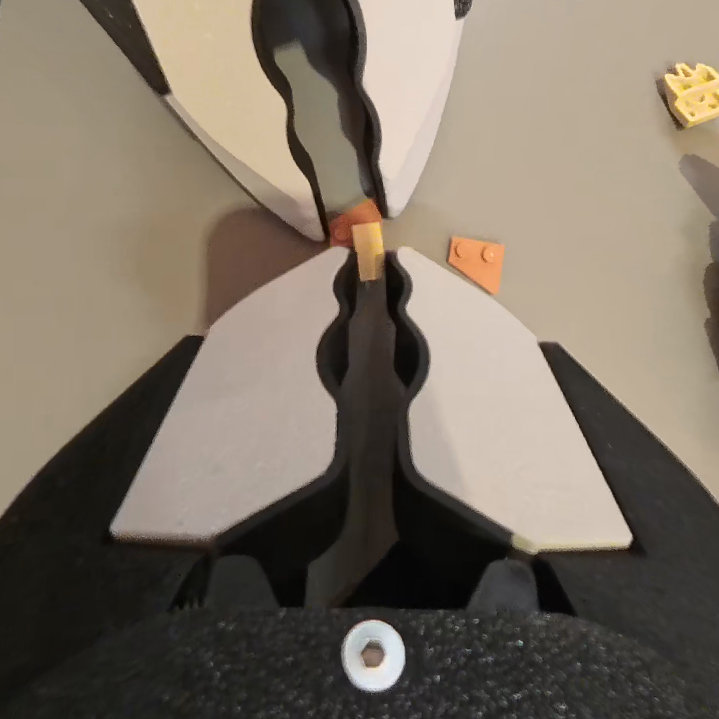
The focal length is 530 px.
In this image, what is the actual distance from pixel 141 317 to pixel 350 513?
82mm

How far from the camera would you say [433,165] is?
0.158 m

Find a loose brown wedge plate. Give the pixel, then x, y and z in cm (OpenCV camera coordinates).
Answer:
(477, 257), at (3.6, -3.2, 15.4)

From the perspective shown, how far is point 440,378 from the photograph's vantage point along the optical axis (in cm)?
8.9

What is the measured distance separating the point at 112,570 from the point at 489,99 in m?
0.159

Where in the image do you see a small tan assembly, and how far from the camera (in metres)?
(695, 93), 0.154 metres

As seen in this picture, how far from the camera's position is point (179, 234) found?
15.7cm

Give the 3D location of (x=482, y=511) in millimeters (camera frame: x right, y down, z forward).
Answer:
(16, 19, 70)

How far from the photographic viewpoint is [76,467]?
0.075 meters

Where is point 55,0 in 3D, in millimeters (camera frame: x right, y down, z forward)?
(-98, -117, 159)

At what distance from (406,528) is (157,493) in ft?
0.114

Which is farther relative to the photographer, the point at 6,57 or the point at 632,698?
the point at 6,57

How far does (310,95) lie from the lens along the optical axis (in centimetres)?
15.8

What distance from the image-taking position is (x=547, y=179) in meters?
0.157

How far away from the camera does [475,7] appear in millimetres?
159

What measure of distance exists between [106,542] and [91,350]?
0.103 meters

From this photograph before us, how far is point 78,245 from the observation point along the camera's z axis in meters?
0.157
